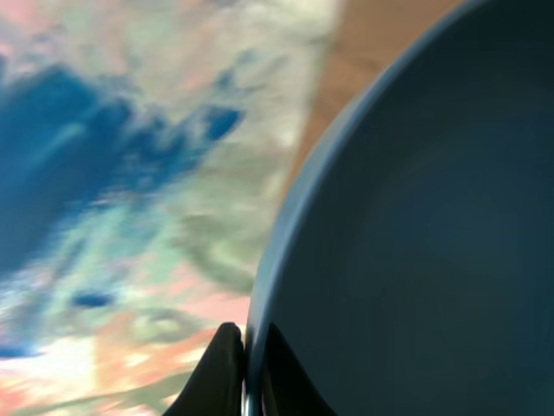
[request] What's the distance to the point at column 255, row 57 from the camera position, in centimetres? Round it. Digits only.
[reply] 45
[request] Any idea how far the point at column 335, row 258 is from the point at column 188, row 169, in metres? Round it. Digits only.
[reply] 0.41
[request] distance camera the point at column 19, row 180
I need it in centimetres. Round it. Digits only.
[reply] 41
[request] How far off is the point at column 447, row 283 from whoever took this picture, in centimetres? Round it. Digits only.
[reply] 15
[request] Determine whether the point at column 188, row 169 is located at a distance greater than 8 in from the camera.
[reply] yes
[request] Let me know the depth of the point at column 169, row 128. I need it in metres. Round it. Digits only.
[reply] 0.46
